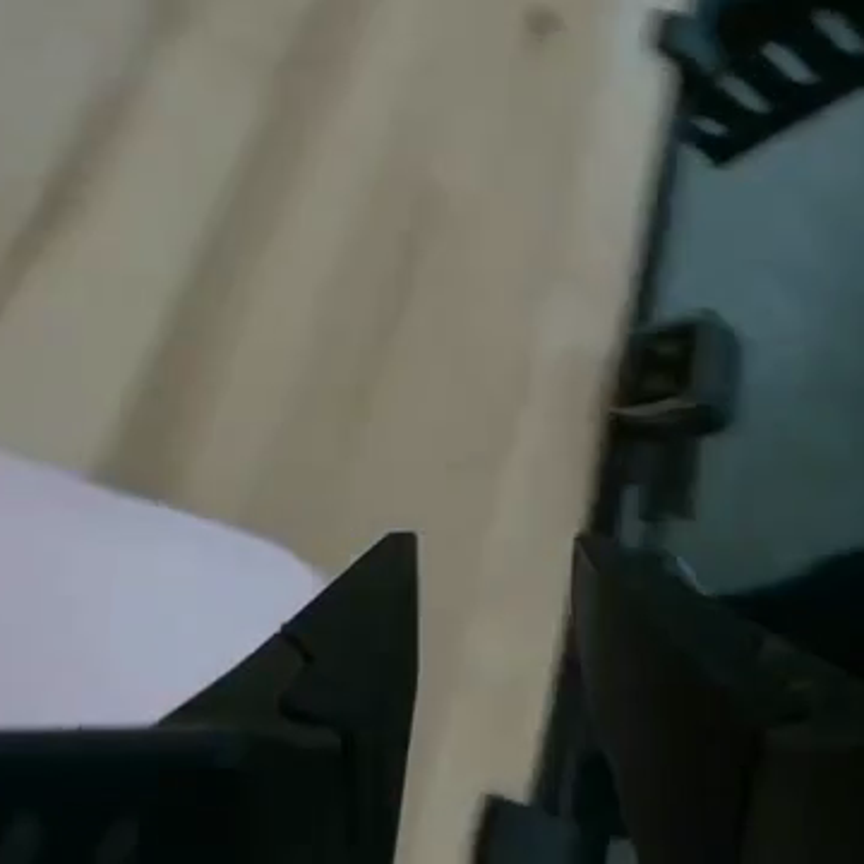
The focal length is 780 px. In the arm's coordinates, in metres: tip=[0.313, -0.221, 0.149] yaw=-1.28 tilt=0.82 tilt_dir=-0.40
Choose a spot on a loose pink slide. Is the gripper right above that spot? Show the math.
Loose pink slide: pixel (140, 565)
Going straight down, the gripper lands at: (213, 605)
Error right in the picture ≈ -0.020 m
Error up in the picture ≈ 0.010 m
Picture right, in the arm's axes = (cos(yaw), sin(yaw)) = (cos(-1.28), sin(-1.28)) = (0.287, -0.958)
Picture up, in the arm's axes = (-sin(yaw), cos(yaw)) = (0.958, 0.287)
Move = error right × picture right + error up × picture up = -0.020 × (0.287, -0.958) + 0.010 × (0.958, 0.287) = (0.004, 0.022) m
New position = tip + move = (0.313, -0.221) + (0.004, 0.022) = (0.317, -0.199) m
Length of the move = √(0.004² + 0.022²) = 0.022 m
Lined up (within 0.02 m)? 0.022 ≥ 0.02, so no
